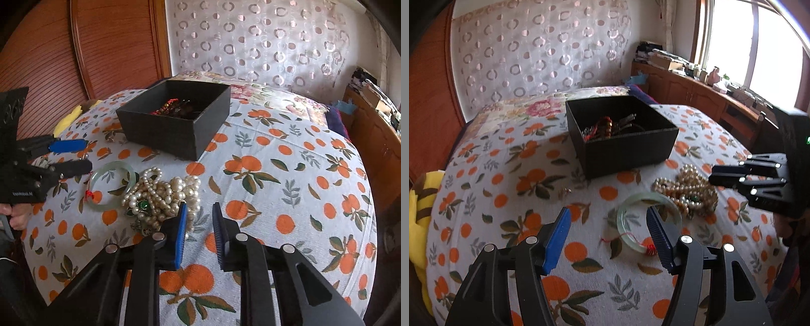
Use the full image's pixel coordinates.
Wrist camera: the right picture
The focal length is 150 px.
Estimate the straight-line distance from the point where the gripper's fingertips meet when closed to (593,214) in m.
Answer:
0.03

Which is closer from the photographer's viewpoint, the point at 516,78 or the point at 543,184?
the point at 543,184

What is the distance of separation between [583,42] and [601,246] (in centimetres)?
214.0

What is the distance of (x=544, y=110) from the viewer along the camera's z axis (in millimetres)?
922

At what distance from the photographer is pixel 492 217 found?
0.14m

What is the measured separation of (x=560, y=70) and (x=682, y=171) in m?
2.03

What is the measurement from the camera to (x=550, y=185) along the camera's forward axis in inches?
7.01

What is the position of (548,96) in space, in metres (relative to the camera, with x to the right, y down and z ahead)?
(-0.503, -0.615, 1.104)

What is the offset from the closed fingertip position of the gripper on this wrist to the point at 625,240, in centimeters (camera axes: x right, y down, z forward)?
(1.6, 3.2, 0.7)

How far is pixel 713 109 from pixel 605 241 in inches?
56.74

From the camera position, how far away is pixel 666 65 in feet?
4.50

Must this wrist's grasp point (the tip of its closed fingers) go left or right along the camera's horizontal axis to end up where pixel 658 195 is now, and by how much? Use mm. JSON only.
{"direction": "right", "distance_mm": 58}

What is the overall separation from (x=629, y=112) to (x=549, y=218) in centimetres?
22.8

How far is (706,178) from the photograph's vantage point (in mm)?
202

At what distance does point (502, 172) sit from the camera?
0.18 meters

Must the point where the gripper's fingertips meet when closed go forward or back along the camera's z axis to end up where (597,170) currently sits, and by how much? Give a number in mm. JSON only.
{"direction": "forward", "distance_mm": 49}

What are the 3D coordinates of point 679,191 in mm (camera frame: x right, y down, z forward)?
(84, 25, 169)

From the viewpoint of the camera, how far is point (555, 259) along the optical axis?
7.2 centimetres

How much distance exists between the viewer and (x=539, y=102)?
1024 mm

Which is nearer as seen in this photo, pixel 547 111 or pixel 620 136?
pixel 620 136

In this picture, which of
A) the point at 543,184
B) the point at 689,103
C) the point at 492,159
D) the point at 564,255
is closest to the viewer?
the point at 564,255

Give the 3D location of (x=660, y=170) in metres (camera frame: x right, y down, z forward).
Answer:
(0.072, -0.001, 0.208)

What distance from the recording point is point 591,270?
0.11 meters

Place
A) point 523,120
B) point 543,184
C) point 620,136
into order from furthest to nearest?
point 523,120, point 543,184, point 620,136

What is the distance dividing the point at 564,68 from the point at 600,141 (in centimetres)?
200.9

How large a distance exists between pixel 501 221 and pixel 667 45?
7.681 ft
